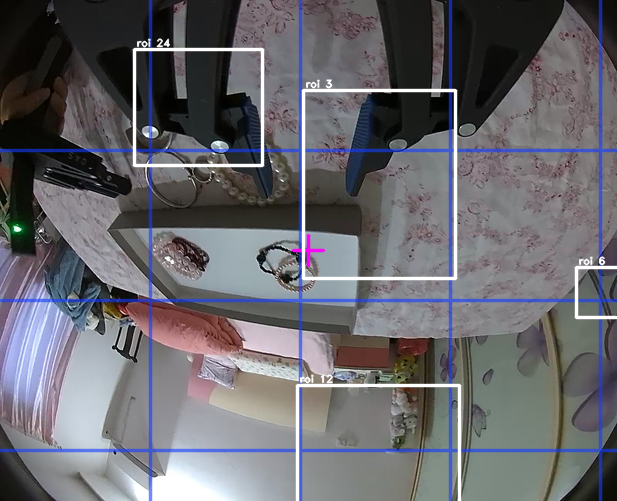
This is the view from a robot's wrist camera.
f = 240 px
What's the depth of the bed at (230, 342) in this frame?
roughly 57.5 inches
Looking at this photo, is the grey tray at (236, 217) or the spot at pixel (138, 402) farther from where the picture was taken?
the spot at pixel (138, 402)
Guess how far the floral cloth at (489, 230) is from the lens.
roughly 7.2 inches
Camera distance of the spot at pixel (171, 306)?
roughly 49.0 inches
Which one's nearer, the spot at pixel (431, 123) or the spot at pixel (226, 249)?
the spot at pixel (431, 123)
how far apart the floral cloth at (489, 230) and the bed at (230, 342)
roughly 62.7 inches
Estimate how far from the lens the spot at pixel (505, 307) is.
roughly 10.9 inches
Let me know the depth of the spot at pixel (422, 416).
roughly 60.6 inches
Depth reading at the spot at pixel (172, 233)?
roughly 10.8 inches
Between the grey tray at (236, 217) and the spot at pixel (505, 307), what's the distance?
roughly 15.9 inches
